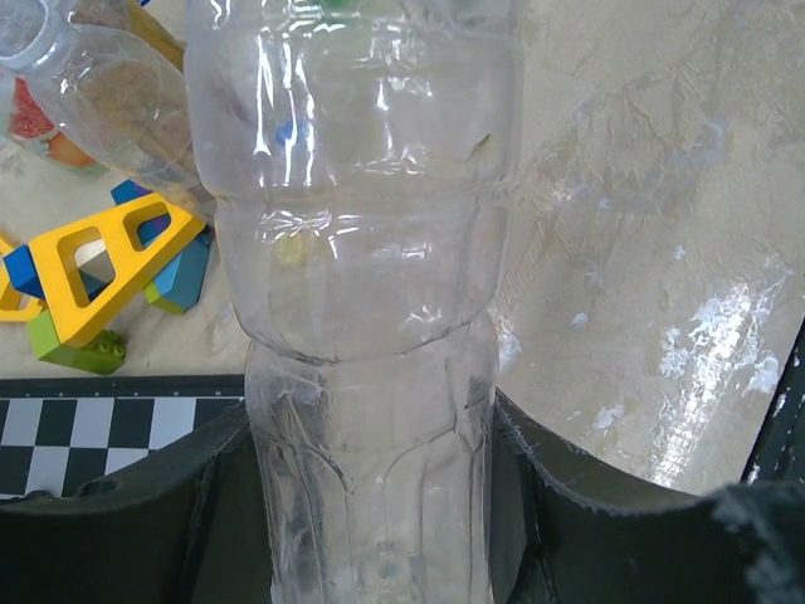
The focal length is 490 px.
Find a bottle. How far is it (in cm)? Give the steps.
Pixel: (110, 91)
Edge pixels: (79, 145), (151, 48)
Size in the image = sqrt((151 - 79)^2 + (145 - 48)^2) = 121 px
Real size ≈ 6.0 cm
Depth = focal length * real size / size in the image = 490 * 6.0 / 121 = 24.3 cm
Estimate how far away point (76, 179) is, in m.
0.454
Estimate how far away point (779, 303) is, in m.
0.271
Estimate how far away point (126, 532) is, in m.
0.057
